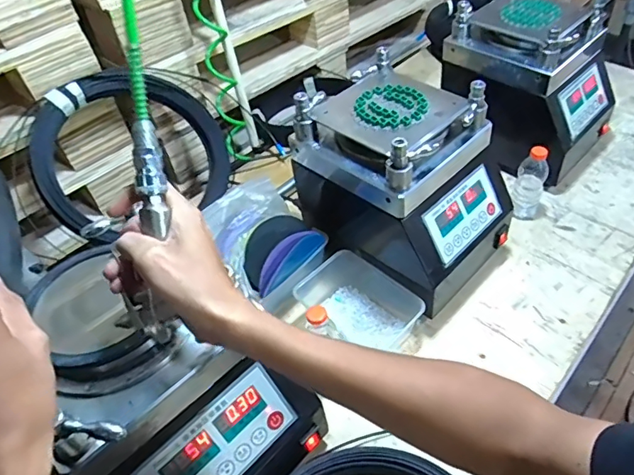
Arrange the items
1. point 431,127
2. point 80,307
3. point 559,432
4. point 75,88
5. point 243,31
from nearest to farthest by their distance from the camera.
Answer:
point 559,432 → point 80,307 → point 431,127 → point 75,88 → point 243,31

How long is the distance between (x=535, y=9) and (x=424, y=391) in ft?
2.437

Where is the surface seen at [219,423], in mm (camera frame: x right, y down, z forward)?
(-96, 189, 511)

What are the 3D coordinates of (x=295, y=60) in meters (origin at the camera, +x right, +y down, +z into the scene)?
(-0.047, -0.425, 1.183)

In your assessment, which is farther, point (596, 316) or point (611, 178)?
point (611, 178)

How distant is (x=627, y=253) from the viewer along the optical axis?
2.570 feet

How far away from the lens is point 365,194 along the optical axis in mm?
661

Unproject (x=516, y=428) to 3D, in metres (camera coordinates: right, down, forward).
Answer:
(0.148, 0.141, 0.346)

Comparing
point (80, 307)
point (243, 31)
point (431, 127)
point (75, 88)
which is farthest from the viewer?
point (243, 31)

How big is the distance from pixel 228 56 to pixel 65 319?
63.4 centimetres

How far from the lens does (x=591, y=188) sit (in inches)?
35.01

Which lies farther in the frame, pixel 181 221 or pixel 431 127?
pixel 431 127

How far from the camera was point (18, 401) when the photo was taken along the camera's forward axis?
1.005 ft

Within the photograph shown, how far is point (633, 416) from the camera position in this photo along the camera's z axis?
1248 millimetres

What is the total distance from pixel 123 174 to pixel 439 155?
0.671 m

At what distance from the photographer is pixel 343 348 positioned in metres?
0.383

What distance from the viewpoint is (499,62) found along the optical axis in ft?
2.684

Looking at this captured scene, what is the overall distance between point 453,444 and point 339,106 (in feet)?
1.564

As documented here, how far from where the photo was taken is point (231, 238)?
75.7 cm

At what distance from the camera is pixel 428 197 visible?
2.146 feet

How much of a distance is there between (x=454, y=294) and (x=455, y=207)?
6.90 inches

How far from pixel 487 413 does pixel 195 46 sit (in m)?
0.864

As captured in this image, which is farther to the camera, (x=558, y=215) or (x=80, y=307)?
(x=558, y=215)
